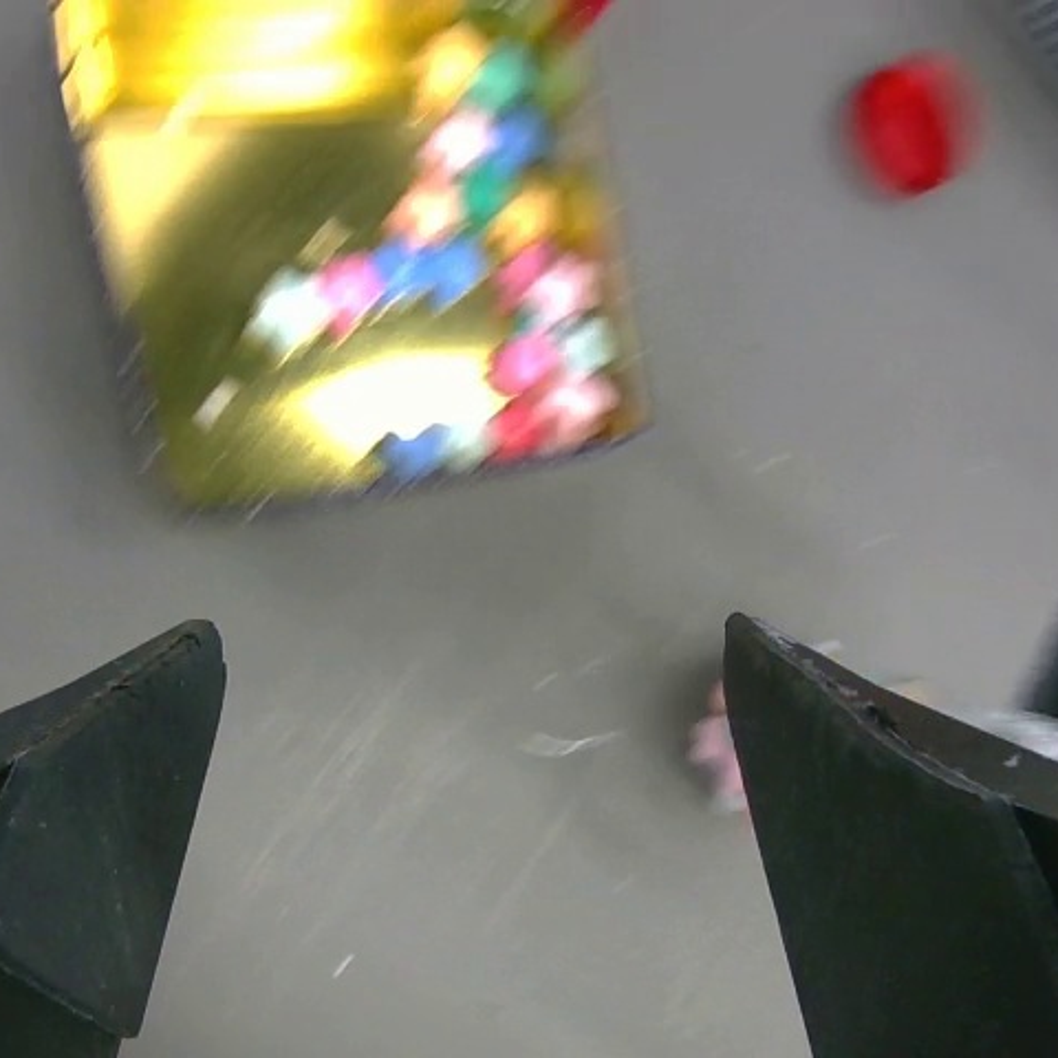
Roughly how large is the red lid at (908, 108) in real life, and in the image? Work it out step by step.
Actual size: about 6.4 cm
Opposite edges: (908, 60), (908, 195)
Size in pixels = 195 - 60 = 135 px
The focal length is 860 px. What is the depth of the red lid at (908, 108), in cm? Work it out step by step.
Depth = focal length * actual size / size in pixels = 860 * 6.4 / 135 = 40.8 cm
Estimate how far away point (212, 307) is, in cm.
30.4
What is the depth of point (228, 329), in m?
0.305
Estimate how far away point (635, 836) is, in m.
0.363
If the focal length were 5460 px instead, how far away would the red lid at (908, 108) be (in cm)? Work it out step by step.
Depth = focal length * actual size / size in pixels = 5460 * 6.4 / 135 = 258.8 cm
